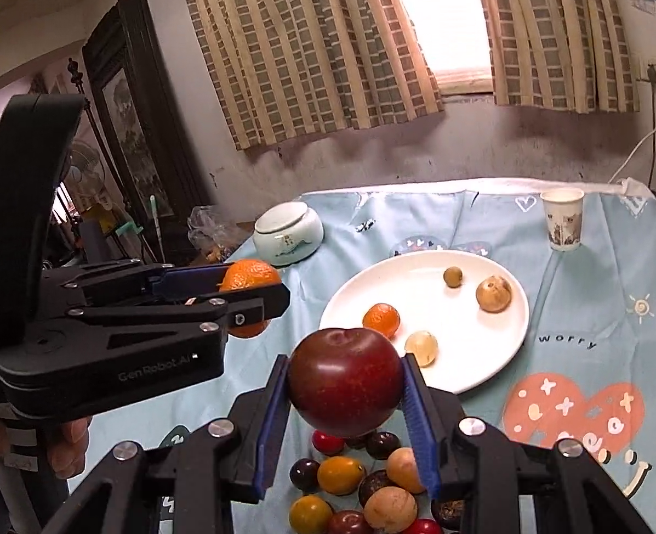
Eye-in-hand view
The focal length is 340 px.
Question: Can you tell me which is farther away, the point at [304, 77] or the point at [507, 195]?
Answer: The point at [304, 77] lies farther out.

Question: Camera-to-point at [178, 131] range (cm)?
Answer: It's roughly 150.3cm from the lens.

Question: Locate a dark red plum with one point.
Answer: [346, 381]

